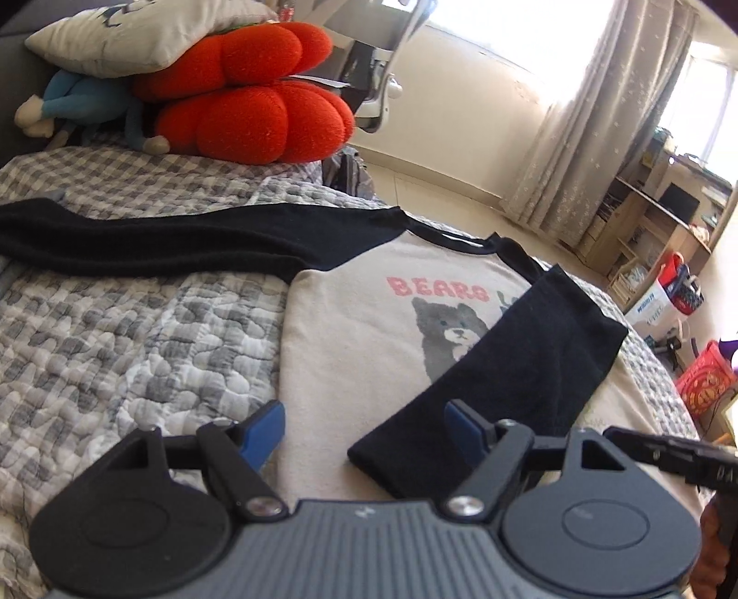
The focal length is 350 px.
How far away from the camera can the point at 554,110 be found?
1.628m

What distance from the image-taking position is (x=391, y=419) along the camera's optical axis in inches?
7.43

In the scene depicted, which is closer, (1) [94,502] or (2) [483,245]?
(1) [94,502]

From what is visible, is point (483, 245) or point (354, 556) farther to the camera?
point (483, 245)

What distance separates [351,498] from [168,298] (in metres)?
0.187

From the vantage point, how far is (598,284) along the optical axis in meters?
1.956

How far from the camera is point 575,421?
0.231m

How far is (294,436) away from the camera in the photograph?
0.535ft

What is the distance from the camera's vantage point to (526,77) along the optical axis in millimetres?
1658

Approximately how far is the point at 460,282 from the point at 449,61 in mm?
2147

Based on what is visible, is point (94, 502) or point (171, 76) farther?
point (171, 76)

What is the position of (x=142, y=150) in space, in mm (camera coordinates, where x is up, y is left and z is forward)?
(257, 326, 382)

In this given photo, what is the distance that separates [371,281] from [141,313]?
0.187 metres

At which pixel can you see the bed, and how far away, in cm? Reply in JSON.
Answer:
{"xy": [138, 323], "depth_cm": 19.8}

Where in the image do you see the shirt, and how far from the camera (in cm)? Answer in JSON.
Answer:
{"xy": [351, 332], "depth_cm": 23.9}

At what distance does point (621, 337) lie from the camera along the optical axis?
334 mm

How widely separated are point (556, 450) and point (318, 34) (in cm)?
65.8

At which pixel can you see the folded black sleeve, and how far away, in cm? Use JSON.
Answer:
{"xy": [497, 367], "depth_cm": 24.3}

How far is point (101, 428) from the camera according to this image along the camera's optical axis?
0.131 meters

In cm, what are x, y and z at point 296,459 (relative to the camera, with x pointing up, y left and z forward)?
(-6.4, 3.2, 15.4)

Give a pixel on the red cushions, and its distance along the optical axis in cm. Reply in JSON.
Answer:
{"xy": [249, 91], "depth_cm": 40.8}
